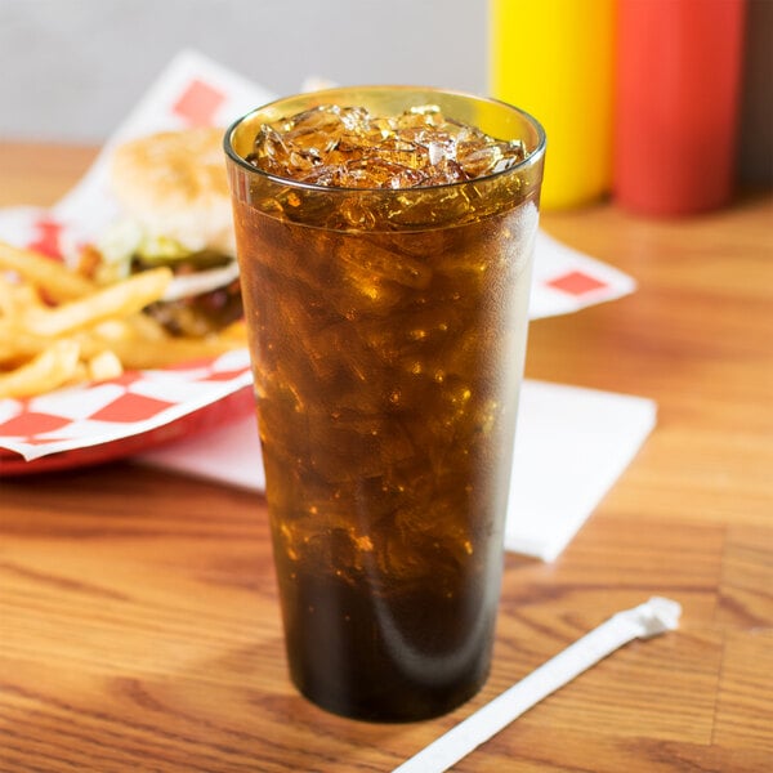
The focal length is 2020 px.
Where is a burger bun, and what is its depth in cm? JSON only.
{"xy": [177, 187], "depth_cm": 81.5}
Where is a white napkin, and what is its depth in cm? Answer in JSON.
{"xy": [541, 465], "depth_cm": 69.0}
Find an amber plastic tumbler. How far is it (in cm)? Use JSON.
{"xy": [385, 406], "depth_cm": 53.7}
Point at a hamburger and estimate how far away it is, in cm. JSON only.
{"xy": [174, 228], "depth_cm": 82.1}
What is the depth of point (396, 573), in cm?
56.2
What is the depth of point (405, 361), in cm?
53.2
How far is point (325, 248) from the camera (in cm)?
52.3
